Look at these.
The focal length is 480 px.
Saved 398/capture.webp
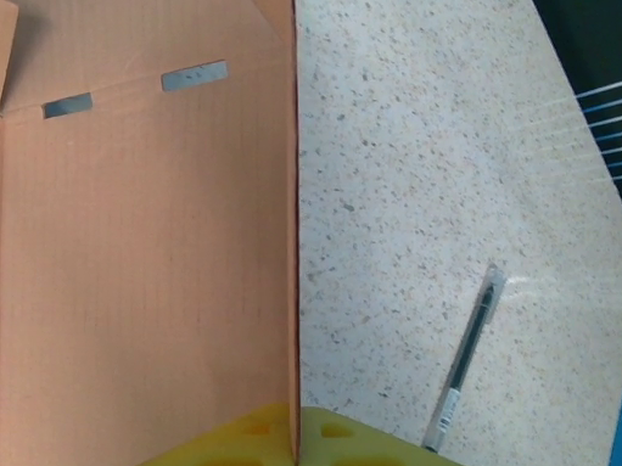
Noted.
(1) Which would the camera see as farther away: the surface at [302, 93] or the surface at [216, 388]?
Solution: the surface at [302, 93]
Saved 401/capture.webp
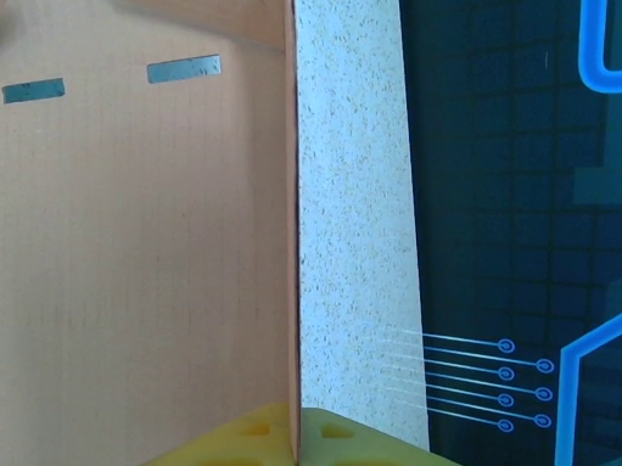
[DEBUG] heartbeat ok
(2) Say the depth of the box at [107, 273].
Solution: 0.117 meters
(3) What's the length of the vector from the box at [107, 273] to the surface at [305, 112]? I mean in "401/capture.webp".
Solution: 0.215 meters
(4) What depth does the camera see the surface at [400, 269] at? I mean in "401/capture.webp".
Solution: 0.474 meters
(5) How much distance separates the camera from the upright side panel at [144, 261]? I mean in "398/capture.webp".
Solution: 0.127 meters
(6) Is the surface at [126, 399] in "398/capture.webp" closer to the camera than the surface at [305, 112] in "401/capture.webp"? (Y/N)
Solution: Y
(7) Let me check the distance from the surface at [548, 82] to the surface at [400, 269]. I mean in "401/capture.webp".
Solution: 0.209 meters
